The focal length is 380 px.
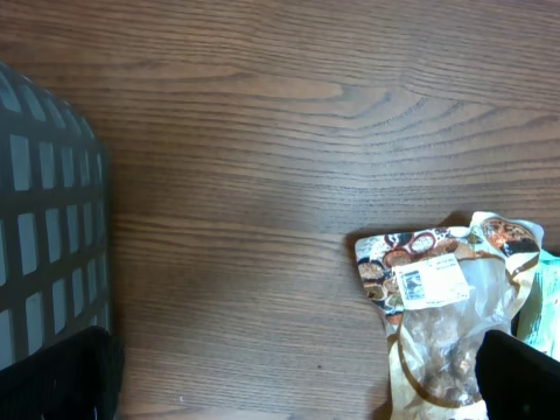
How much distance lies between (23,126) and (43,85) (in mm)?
153

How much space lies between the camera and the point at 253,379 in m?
0.329

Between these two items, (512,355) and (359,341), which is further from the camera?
(359,341)

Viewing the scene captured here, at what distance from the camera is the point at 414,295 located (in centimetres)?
28.4

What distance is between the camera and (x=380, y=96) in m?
0.310

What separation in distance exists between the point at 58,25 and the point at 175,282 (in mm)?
225

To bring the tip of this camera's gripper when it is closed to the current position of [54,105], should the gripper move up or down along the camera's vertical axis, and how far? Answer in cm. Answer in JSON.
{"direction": "up", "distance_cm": 9.5}

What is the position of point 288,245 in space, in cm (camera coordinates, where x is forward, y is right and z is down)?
(32.0, 0.8, 3.0)

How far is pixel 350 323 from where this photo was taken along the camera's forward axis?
12.81 inches

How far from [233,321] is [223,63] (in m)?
0.214

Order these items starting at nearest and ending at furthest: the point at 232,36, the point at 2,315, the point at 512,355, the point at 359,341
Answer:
the point at 512,355, the point at 2,315, the point at 232,36, the point at 359,341

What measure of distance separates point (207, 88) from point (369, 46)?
137 mm

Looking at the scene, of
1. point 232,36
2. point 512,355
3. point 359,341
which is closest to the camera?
point 512,355

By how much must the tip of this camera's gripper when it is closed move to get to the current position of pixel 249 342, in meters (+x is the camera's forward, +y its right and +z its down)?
(0.231, -0.030, 0.080)

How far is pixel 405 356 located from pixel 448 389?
0.041 meters

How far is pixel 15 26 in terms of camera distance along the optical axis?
30.5cm

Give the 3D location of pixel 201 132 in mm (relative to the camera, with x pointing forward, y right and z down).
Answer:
(312, -64, -63)

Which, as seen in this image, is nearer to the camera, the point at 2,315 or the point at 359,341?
the point at 2,315

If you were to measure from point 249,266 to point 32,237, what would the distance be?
0.550 feet

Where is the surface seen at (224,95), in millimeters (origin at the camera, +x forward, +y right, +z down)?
(310, -44, -93)

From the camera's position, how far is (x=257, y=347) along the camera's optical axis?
1.072 ft

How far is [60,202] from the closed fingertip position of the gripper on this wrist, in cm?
17.9

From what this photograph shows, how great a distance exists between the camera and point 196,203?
31.7 cm

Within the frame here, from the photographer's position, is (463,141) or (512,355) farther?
(463,141)

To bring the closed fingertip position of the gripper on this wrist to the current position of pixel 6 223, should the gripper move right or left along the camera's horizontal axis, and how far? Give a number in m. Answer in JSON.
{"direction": "left", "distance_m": 0.120}

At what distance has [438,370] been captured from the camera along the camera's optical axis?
0.308 m

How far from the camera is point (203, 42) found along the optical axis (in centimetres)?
30.6
